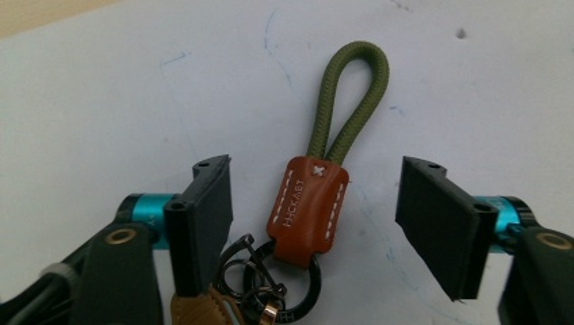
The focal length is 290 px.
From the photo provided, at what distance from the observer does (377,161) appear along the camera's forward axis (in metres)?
0.124

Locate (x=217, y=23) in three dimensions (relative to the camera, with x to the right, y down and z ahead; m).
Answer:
(-0.035, -0.070, 0.147)

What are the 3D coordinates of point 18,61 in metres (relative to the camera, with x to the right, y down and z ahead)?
(-0.127, -0.048, 0.139)

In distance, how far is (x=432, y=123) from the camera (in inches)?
5.12

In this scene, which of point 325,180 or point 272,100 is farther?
point 272,100

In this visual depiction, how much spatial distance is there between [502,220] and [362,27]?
0.113m

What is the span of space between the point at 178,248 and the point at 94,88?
108mm

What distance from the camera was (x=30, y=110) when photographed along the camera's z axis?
0.427 feet

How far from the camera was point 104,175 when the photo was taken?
121 mm

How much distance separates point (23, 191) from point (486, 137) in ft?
0.645

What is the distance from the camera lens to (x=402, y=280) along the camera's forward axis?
108 millimetres

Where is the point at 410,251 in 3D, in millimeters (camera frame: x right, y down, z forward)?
(48, 34, 112)

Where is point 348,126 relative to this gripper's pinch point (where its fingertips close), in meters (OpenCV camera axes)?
(0.015, -0.021, 0.010)

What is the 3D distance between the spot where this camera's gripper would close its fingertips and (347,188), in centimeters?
1.7

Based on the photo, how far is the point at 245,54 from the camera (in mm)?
141

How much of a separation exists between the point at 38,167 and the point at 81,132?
0.022m

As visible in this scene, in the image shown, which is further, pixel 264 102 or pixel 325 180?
pixel 264 102

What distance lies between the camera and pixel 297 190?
0.106m

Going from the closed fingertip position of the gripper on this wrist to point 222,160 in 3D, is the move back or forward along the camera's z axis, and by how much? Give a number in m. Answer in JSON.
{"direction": "back", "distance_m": 0.022}

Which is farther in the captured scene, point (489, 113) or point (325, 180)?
point (489, 113)

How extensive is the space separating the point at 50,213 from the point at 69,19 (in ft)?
0.325

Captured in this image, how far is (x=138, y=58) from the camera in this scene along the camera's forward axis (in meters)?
0.140

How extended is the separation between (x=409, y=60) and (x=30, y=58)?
182 millimetres

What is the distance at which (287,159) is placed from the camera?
0.406ft

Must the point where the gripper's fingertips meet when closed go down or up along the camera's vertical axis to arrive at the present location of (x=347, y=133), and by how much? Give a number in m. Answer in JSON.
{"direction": "up", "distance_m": 0.018}
